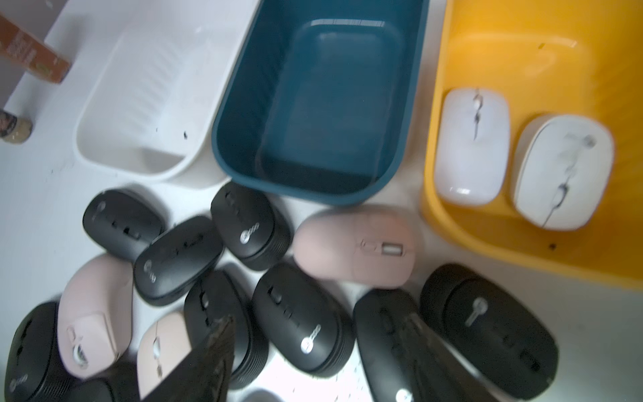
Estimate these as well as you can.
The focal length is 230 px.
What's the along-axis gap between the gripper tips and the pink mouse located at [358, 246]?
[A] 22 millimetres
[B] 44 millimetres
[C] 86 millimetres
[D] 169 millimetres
[C]
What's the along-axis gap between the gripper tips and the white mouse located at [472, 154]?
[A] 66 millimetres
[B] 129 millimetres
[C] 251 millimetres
[B]
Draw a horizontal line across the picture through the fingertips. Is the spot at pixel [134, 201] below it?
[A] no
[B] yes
[A]
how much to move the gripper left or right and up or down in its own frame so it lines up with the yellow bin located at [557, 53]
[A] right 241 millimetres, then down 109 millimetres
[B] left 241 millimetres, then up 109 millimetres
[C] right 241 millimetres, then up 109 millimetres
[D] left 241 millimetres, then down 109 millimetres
[C]
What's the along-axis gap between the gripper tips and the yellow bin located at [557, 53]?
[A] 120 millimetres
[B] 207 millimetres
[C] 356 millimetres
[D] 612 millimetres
[B]
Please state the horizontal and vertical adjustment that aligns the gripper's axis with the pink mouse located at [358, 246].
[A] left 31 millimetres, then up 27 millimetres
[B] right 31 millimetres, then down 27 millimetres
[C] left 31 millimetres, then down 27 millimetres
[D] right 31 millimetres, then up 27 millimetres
[B]
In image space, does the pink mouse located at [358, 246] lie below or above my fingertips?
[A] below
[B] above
[B]
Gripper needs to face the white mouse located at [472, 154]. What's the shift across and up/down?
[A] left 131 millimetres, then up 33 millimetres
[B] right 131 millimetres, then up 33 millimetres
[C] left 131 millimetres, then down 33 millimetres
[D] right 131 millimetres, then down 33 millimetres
[B]
